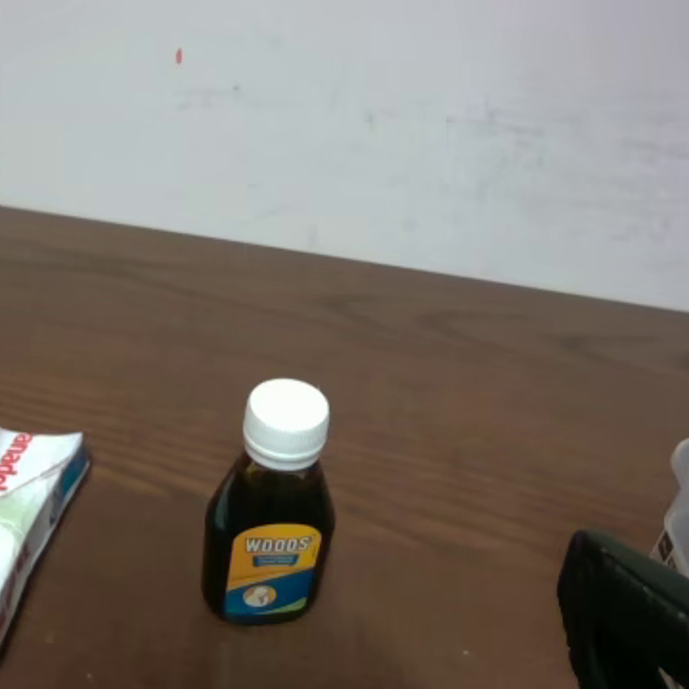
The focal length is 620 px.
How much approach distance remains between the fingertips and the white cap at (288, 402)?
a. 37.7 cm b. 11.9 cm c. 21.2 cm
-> b
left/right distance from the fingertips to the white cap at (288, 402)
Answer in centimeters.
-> 1.3 cm right.
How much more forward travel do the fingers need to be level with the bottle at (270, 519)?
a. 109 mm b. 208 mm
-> a
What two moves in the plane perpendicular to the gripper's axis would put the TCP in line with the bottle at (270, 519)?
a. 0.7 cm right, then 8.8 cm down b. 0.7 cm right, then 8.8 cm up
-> a
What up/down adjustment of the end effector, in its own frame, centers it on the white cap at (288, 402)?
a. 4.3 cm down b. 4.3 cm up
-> a
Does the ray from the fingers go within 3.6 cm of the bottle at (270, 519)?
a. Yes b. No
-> b
